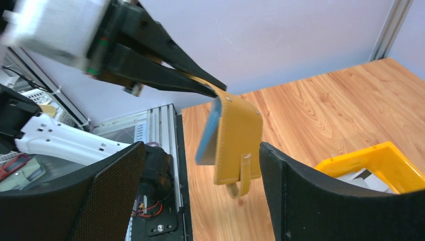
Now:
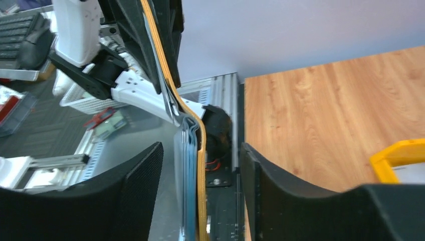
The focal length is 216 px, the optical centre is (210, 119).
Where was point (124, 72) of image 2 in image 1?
[33, 117]
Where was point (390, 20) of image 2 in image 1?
[299, 53]
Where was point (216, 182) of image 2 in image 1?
[160, 228]
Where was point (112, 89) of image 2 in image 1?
[17, 140]
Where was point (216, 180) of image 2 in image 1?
[160, 226]
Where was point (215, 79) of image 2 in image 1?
[151, 112]
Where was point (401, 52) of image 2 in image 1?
[312, 79]
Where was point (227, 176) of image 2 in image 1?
[171, 220]
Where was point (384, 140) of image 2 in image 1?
[312, 158]
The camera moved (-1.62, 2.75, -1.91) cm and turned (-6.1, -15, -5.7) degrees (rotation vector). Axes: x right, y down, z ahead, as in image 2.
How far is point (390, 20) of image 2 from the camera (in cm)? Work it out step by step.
Same point in image 1: (299, 53)
Lens distortion: small
Corrected for the turn = (299, 53) rotated by (6.1, 15, 5.7) degrees = (390, 27)
Disparity in y = 27 − 20 = 7 px, too small to triangulate
Depth ≈ 57.2 cm
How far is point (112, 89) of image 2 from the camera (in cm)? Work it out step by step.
Same point in image 1: (17, 140)
Lens distortion: small
Corrected for the turn = (17, 140) rotated by (6.1, 15, 5.7) degrees = (101, 102)
Disparity in y = 102 − 89 = 13 px
Pixels from centre = 102 − 119 = -17 px
Depth = (focal length × move down − pixels from centre × move ahead) / disparity = (216 × 2.75 − (-17) × (-1.91)) / 13 = (594 − 32.47) / 13 = 561.53 / 13 = 43.2 cm
